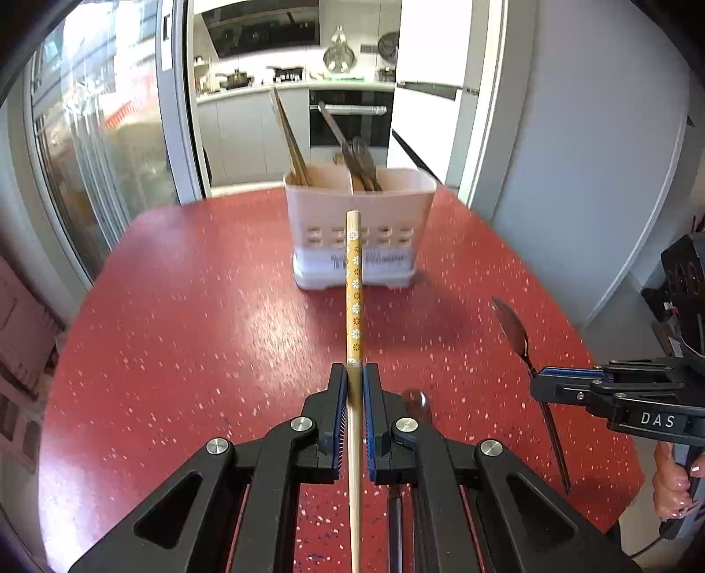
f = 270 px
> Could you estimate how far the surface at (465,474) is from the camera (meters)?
approx. 0.062 meters
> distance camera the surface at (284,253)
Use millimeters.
approx. 419 millimeters
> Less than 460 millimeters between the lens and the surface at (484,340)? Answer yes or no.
yes
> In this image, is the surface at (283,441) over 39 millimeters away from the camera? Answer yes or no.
yes
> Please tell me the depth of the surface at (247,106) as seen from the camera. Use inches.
approx. 56.5 inches
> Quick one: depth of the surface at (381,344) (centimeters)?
approx. 31.2 centimeters
